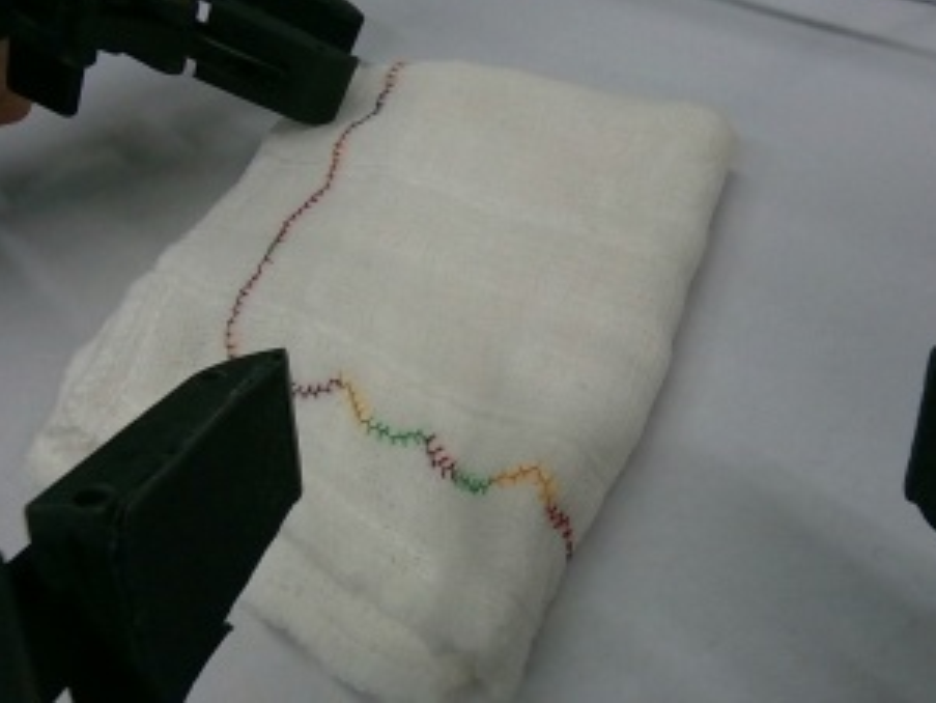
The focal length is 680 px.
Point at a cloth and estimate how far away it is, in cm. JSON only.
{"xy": [452, 241], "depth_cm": 16.1}
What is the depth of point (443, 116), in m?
0.185
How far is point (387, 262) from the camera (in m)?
0.161
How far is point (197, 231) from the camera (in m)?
0.187
